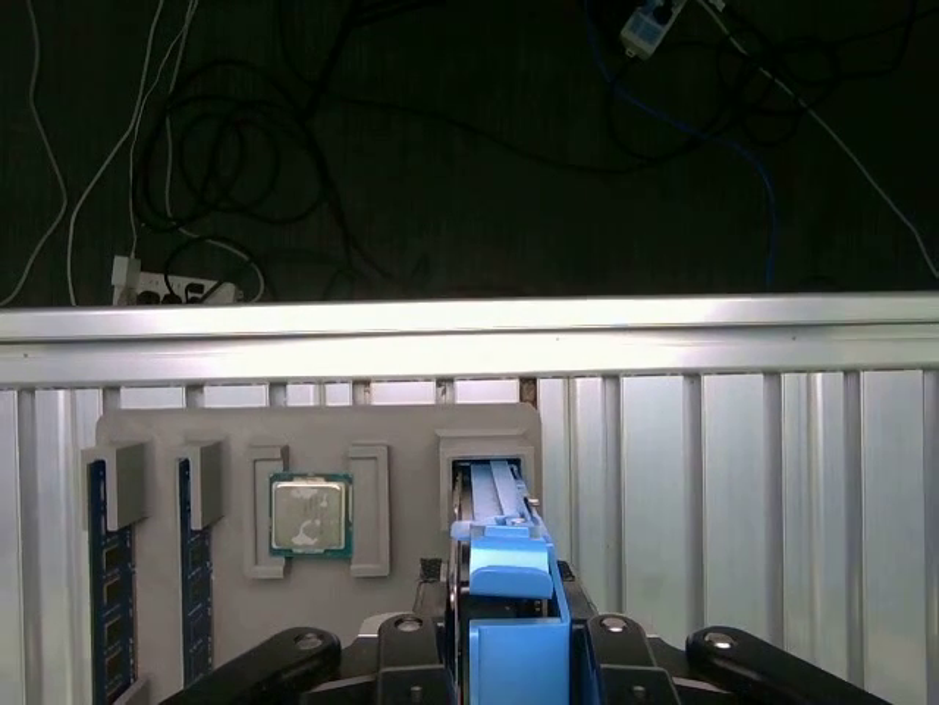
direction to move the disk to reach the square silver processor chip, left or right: left
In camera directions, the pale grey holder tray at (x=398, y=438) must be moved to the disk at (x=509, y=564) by 0.042 m to the right, 0.008 m down and 0.143 m back.
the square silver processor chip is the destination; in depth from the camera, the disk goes farther
